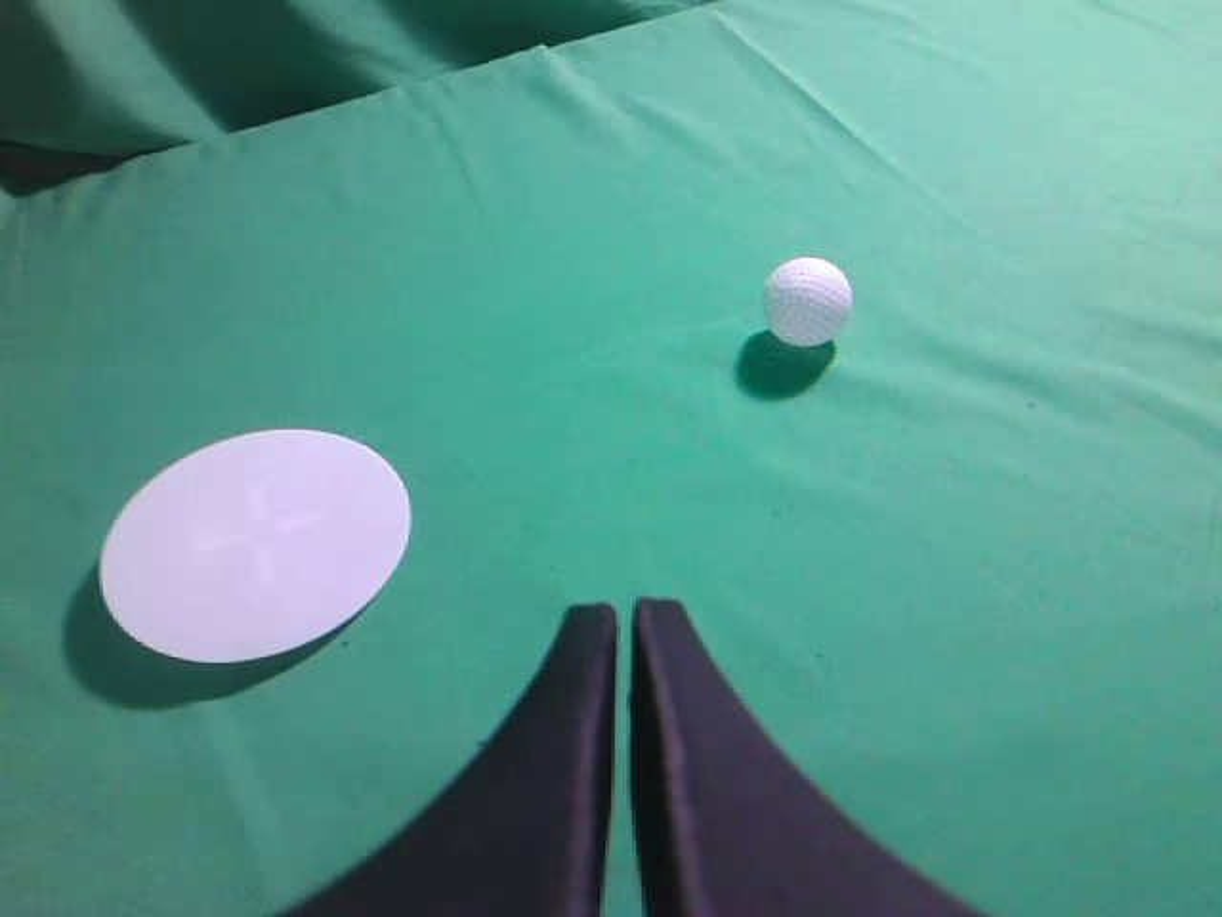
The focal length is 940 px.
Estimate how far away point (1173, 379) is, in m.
0.390
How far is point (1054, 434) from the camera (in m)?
0.377
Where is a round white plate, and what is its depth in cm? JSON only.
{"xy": [270, 533], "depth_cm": 38.2}
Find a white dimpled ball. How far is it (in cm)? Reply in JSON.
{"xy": [808, 295], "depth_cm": 40.4}
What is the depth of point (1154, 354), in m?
0.401
